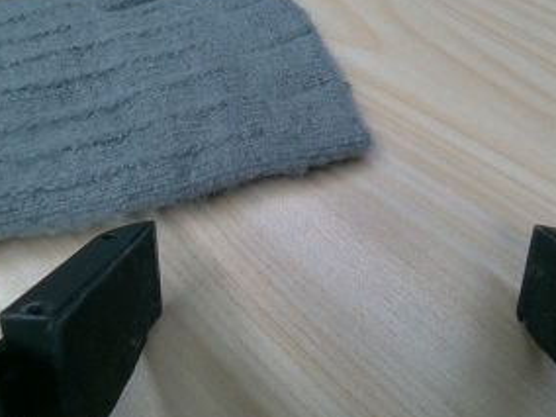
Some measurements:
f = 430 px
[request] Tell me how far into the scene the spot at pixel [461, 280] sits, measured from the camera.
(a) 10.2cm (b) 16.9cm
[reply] a
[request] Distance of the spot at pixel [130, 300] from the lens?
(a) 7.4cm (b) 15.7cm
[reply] a
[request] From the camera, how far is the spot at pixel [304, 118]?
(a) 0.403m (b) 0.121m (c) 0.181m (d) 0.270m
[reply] b
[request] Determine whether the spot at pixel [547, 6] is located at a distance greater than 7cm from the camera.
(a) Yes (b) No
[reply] a
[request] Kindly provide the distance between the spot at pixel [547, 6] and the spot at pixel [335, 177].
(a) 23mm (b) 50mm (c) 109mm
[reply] c
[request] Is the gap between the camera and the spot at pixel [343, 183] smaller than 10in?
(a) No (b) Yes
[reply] b
